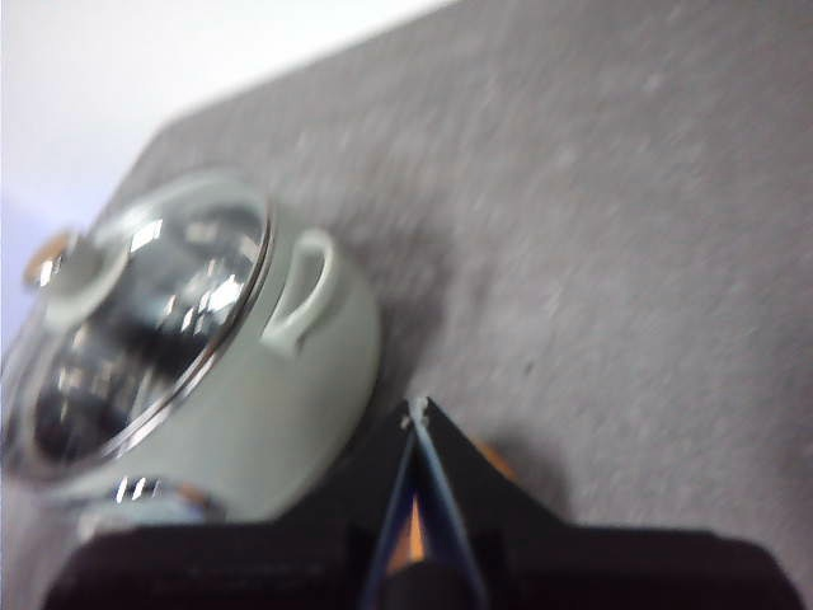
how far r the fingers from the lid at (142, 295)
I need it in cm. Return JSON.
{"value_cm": 35.2}
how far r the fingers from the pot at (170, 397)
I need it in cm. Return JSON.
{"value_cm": 19.9}
